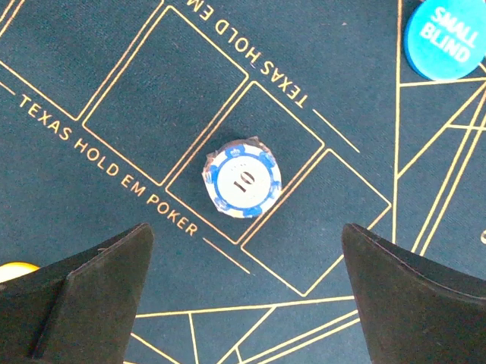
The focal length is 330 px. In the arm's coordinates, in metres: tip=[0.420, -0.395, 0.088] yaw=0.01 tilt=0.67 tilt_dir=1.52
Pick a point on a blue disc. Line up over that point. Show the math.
Blue disc: at (449, 26)
Where the gripper would land: (246, 208)
Offset right in the image ≈ 0.118 m
Offset up in the image ≈ 0.102 m
Image right, in the arm's axes = (cos(yaw), sin(yaw)) = (cos(0.01), sin(0.01)) = (1.000, 0.010)
Image up, in the arm's axes = (-sin(yaw), cos(yaw)) = (-0.010, 1.000)
Move = offset right × image right + offset up × image up = 0.118 × (1.000, 0.010) + 0.102 × (-0.010, 1.000) = (0.117, 0.103) m
Goal = tip + move = (0.420, -0.395) + (0.117, 0.103) = (0.537, -0.292) m
Distance to move = √(0.117² + 0.103²) = 0.156 m
Lined up before the move (within 0.02 m)? 0.156 ≥ 0.02, so no
